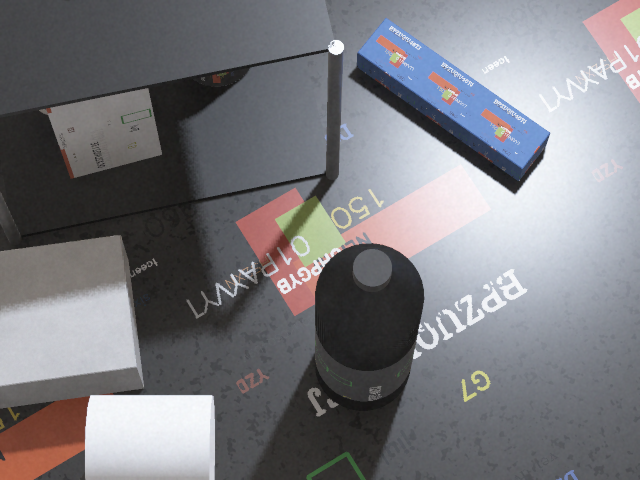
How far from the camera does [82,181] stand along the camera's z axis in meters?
1.879

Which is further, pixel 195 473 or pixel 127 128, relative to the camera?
pixel 127 128

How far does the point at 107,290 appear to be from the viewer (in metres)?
1.768

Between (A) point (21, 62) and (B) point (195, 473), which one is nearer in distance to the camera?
(B) point (195, 473)

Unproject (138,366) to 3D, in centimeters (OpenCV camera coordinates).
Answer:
(-16.1, 11.2, 177.9)

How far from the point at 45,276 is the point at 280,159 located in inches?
10.19

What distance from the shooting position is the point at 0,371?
174.6 cm

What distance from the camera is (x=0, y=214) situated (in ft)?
5.834

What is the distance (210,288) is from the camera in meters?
1.855

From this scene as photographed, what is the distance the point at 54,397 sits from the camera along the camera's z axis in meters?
1.810

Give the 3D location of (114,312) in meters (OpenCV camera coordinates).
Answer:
(-0.181, 0.064, 1.762)

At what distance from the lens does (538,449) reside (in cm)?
181.2

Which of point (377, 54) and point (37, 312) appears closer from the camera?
point (37, 312)

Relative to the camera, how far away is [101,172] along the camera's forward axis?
1882 millimetres

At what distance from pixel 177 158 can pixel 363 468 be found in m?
0.341

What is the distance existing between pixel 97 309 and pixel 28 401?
11.8 cm

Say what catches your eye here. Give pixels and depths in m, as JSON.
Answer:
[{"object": "bottle", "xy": [366, 325], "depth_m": 1.581}]

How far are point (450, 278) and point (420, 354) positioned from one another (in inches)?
3.08
